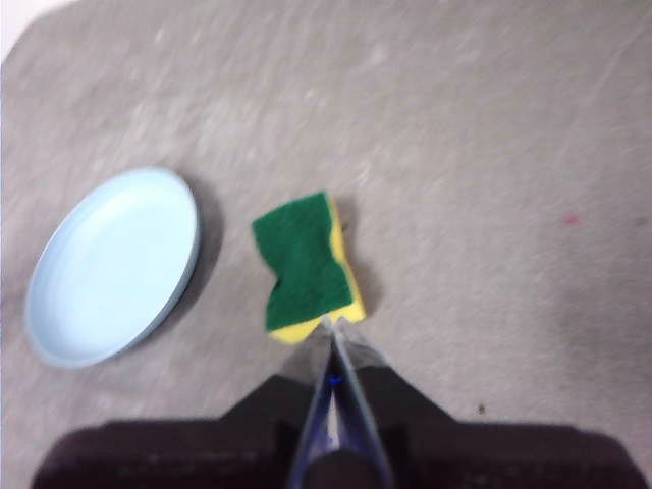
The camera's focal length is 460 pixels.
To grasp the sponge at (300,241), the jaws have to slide left.
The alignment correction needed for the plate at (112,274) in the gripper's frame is 8.5 in to the left and 4.7 in down.
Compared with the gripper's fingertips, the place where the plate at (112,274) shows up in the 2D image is higher.
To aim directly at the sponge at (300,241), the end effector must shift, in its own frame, down.
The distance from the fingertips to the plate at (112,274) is 15.5 in.
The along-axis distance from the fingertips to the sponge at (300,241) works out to 8.3 in.
